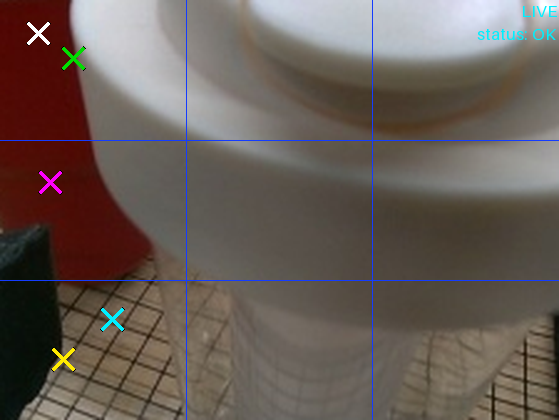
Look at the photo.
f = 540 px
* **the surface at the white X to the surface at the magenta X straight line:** 5.5 cm.
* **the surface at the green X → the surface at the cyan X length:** 11.9 cm.
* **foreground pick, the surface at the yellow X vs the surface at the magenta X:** The surface at the magenta X.
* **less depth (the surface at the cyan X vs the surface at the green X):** The surface at the green X.
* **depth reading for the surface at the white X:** 15.1 cm.
